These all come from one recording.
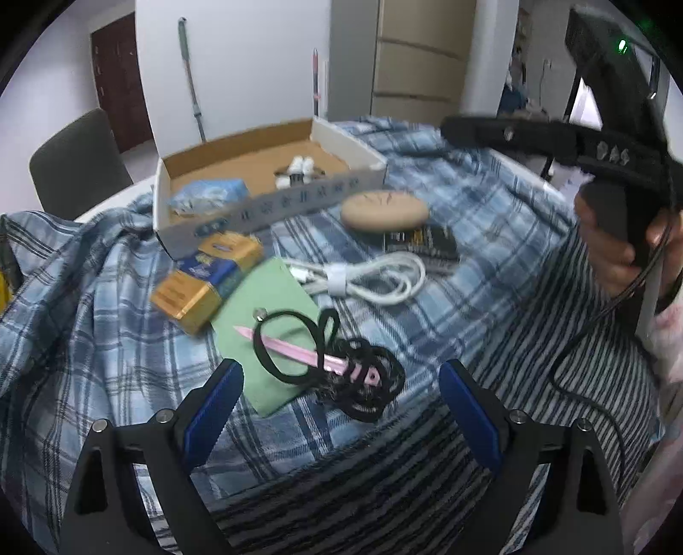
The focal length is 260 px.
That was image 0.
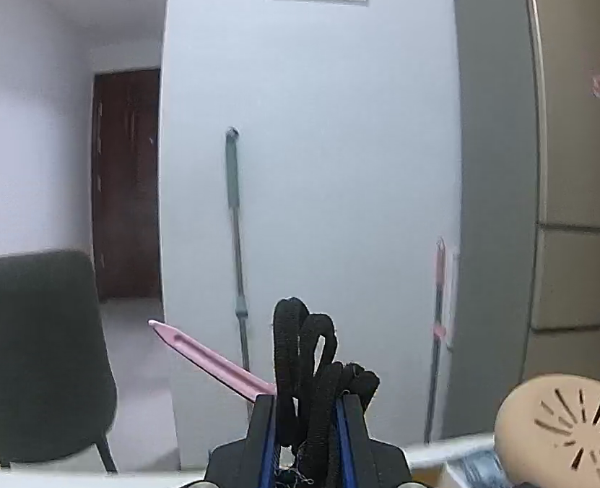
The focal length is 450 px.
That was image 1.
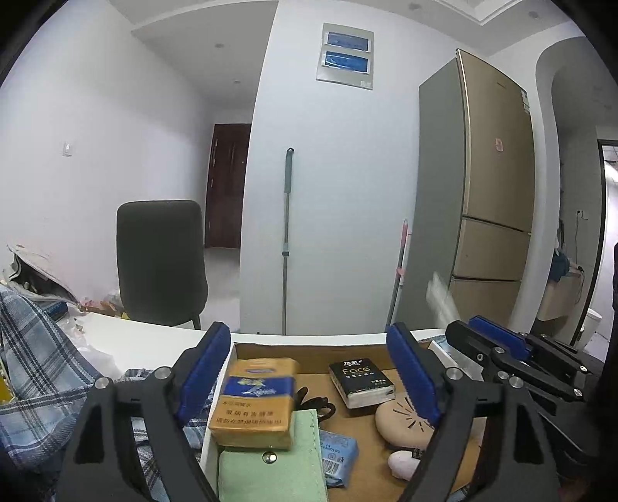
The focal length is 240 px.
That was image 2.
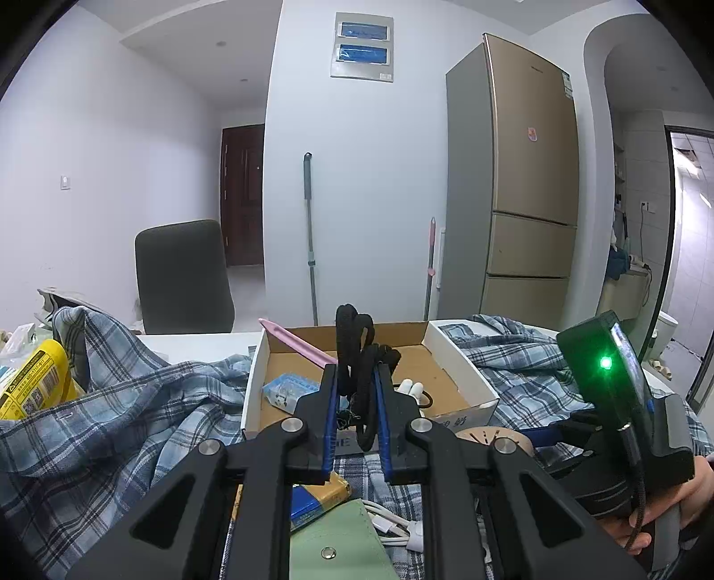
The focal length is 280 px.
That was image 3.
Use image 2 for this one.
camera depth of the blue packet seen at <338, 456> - 0.13 metres
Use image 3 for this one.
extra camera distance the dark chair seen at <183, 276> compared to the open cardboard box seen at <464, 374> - 0.56 metres
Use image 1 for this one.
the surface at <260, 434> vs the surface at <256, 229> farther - The surface at <256, 229>
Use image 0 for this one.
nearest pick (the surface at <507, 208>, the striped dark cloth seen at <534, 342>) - The striped dark cloth seen at <534, 342>
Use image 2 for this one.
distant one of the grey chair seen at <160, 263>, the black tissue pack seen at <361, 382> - The grey chair
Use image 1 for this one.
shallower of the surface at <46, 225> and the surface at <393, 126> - The surface at <393, 126>
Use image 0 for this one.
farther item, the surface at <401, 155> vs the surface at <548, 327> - The surface at <401, 155>
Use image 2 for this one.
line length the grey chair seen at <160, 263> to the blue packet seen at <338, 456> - 0.88 metres
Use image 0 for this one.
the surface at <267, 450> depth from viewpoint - 0.12 metres
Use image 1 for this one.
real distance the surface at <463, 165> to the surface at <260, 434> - 1.41 metres
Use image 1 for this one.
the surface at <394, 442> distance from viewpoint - 1.48 metres
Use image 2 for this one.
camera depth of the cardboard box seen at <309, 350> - 0.24 metres
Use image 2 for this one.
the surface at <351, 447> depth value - 0.13 metres
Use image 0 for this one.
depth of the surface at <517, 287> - 0.21 metres
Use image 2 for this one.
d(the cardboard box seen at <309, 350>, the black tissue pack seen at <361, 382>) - 0.07 metres
